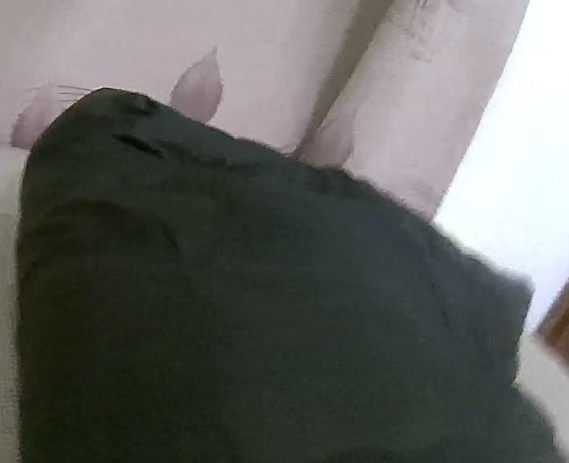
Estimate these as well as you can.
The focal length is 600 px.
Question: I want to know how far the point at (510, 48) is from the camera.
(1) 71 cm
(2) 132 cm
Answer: (1) 71 cm

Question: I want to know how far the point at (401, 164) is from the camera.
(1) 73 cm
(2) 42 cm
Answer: (1) 73 cm

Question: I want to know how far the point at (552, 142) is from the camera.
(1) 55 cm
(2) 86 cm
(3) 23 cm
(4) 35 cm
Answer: (2) 86 cm

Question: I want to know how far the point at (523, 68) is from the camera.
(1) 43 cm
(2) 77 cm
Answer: (2) 77 cm

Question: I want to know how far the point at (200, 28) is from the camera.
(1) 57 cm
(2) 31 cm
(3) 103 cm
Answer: (1) 57 cm

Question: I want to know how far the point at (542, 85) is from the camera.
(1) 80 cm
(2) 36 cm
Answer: (1) 80 cm

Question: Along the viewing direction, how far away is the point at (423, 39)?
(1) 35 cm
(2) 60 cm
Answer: (2) 60 cm

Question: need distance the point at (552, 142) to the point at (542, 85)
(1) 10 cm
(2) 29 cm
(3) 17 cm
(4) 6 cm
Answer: (1) 10 cm

